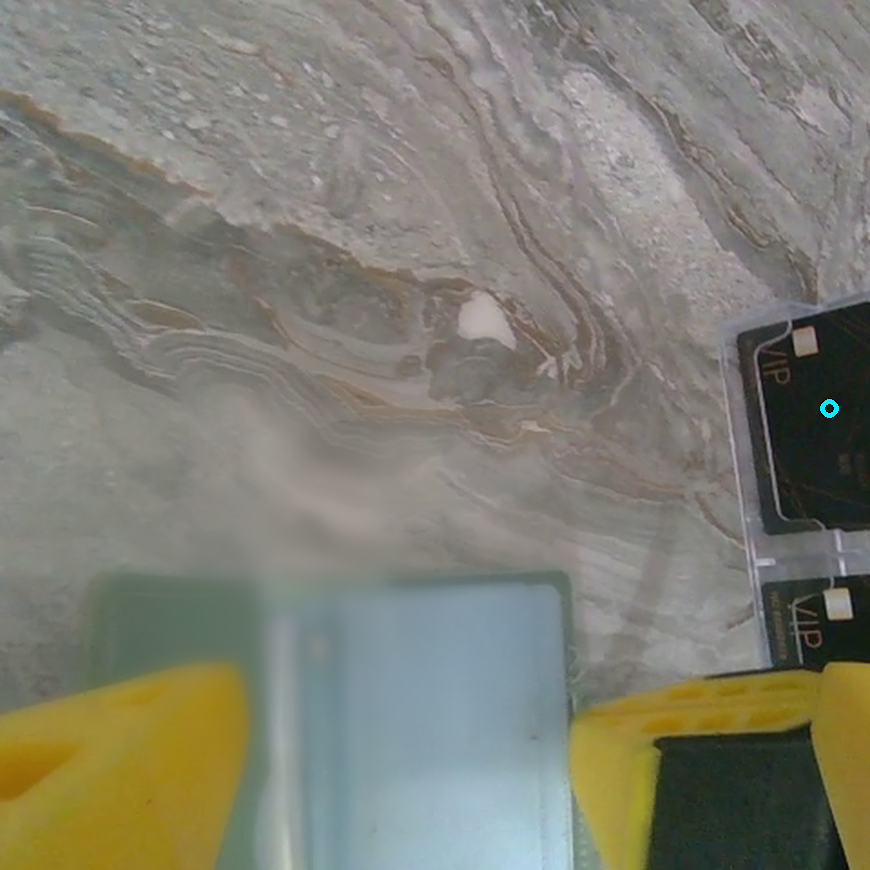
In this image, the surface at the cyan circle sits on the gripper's right.
